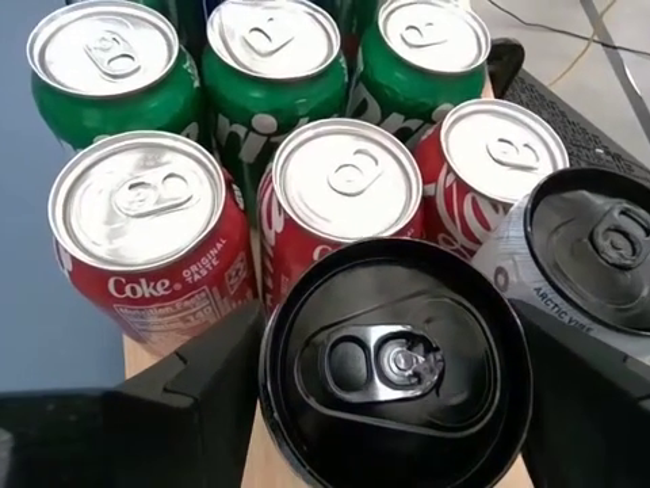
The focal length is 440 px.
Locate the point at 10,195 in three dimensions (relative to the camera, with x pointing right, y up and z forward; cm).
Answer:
(-22.7, 3.5, 32.5)

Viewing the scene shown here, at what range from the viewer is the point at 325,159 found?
0.509 ft

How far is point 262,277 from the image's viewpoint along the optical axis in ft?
0.637

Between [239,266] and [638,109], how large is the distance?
2069 millimetres

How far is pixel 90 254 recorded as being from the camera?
130mm

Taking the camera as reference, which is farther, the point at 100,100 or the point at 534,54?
the point at 534,54

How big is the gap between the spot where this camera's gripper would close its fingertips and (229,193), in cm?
7.1

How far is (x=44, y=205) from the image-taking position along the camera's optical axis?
325mm

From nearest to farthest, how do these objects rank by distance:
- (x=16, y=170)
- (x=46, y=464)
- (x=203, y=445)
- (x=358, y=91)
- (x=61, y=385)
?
(x=46, y=464), (x=203, y=445), (x=358, y=91), (x=61, y=385), (x=16, y=170)

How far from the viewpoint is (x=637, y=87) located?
1.756 m

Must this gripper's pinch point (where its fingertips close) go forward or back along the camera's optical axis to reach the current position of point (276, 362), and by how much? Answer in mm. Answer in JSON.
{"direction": "back", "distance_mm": 21}

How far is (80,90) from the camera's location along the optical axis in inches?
6.29

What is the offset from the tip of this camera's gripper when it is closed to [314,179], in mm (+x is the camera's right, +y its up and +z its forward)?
(-18, 41, 42)

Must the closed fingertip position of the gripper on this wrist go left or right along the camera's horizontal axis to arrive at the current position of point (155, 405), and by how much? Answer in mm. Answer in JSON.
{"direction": "left", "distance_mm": 37}

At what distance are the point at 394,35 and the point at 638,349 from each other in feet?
0.508

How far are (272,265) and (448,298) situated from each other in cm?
8.3

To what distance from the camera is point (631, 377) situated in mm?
66

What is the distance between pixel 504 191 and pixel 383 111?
7.5 cm

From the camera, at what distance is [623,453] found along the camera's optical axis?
0.204 ft

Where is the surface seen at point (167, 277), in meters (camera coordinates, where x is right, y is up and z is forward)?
(-0.048, -0.010, 0.136)

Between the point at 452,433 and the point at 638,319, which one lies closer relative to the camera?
the point at 452,433

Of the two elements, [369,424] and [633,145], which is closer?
[369,424]

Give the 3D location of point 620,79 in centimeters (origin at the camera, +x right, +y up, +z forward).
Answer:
(123.4, 68.6, 176.9)

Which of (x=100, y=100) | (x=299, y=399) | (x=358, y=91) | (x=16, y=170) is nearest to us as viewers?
(x=299, y=399)

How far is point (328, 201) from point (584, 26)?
2.336 m

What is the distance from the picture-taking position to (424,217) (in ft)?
0.570

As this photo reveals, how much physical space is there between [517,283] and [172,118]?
0.141 metres
